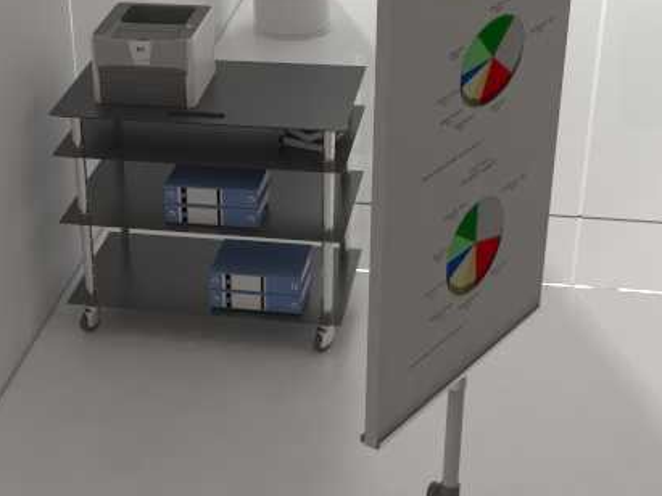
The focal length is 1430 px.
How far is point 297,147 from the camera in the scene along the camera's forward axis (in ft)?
15.8

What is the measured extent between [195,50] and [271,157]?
0.43m

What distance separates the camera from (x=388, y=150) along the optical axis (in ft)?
8.14

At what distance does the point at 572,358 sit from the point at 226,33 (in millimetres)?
1670

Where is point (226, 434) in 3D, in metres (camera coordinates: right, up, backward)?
(-0.34, -0.60, -4.56)

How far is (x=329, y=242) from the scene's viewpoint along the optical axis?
478cm

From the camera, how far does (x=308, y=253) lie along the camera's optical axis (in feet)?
16.6

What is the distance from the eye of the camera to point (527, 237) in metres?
3.08

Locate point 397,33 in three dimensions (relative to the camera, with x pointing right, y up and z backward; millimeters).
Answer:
(105, 351, -2394)

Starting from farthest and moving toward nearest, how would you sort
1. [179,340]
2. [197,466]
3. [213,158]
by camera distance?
[179,340] > [213,158] > [197,466]

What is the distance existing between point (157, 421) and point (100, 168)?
44.0 inches

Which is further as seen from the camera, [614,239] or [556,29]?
[614,239]

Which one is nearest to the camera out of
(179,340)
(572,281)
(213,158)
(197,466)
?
(197,466)

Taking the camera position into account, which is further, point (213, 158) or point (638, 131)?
point (638, 131)

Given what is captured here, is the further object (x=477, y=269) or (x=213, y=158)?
(x=213, y=158)

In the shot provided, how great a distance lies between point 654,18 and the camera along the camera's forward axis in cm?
493

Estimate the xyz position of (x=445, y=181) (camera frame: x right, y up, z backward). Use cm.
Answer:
(21, 12, -269)

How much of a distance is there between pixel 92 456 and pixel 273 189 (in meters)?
1.23

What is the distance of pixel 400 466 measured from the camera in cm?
443

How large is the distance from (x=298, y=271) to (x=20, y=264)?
0.96 m

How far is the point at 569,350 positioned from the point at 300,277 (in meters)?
0.97

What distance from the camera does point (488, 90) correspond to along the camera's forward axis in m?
2.73

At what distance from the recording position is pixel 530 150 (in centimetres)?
296
